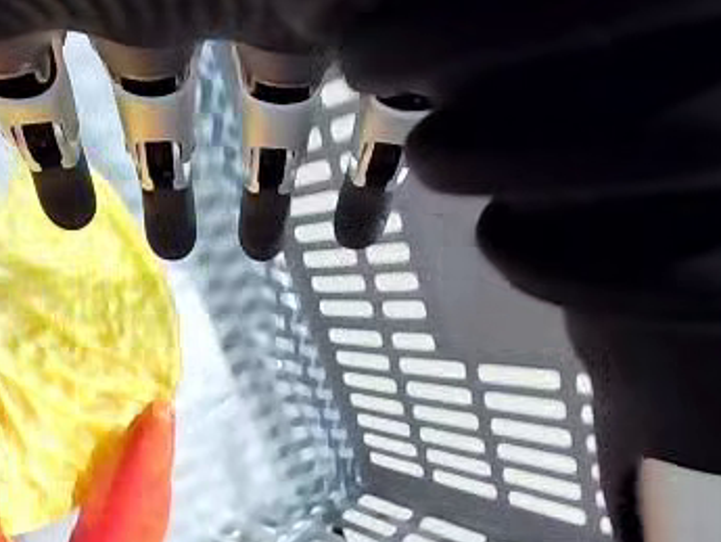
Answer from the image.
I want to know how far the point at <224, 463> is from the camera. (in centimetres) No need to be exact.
32 cm.

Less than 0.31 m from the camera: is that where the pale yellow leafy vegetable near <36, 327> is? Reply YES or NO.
YES.

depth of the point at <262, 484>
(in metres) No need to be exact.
0.33 m.

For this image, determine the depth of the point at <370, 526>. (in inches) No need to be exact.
13 in.

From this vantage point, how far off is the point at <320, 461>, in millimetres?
352 mm.

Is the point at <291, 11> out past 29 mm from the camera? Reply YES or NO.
YES.

